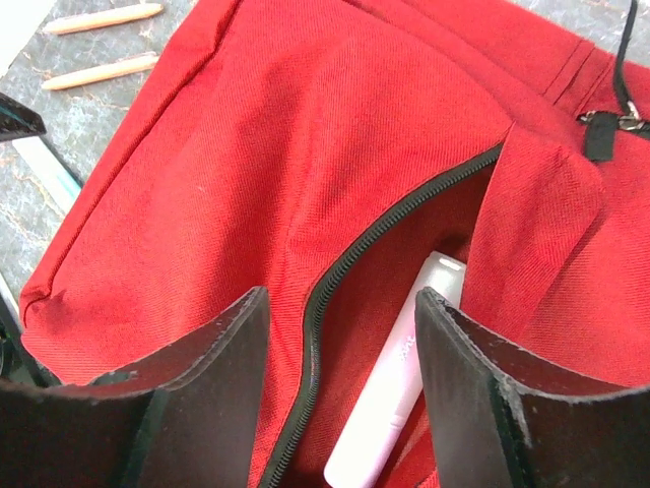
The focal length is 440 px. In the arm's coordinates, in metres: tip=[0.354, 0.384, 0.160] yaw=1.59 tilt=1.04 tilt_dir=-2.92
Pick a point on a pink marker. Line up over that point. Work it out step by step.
Pink marker: at (392, 386)
Where the gripper would land: (380, 296)
Gap right in the picture ~ 0.004 m
Gap up in the picture ~ -0.041 m
Picture right, in the arm's axes = (cos(yaw), sin(yaw)) = (cos(1.59), sin(1.59)) = (-0.019, 1.000)
Picture up, in the arm's axes = (-sin(yaw), cos(yaw)) = (-1.000, -0.019)
Move = gap right * picture right + gap up * picture up = 0.004 * (-0.019, 1.000) + (-0.041) * (-1.000, -0.019) = (0.041, 0.005) m
Target = tip + move = (0.354, 0.384) + (0.041, 0.005) = (0.395, 0.389) m
Distance to move = sqrt(0.041**2 + 0.005**2) = 0.041 m
Already lined up (within 0.02 m)? 0.041 >= 0.02, so no
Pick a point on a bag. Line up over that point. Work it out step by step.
Bag: at (350, 136)
Where the gripper would land: (380, 296)
Gap right in the picture ~ -0.003 m
Gap up in the picture ~ 0.062 m
Picture right, in the arm's axes = (cos(yaw), sin(yaw)) = (cos(1.59), sin(1.59)) = (-0.019, 1.000)
Picture up, in the arm's axes = (-sin(yaw), cos(yaw)) = (-1.000, -0.019)
Move = gap right * picture right + gap up * picture up = -0.003 * (-0.019, 1.000) + 0.062 * (-1.000, -0.019) = (-0.062, -0.004) m
Target = tip + move = (0.354, 0.384) + (-0.062, -0.004) = (0.292, 0.380) m
Distance to move = sqrt((-0.062)**2 + (-0.004)**2) = 0.062 m
Already lined up (within 0.02 m)? 0.062 >= 0.02, so no
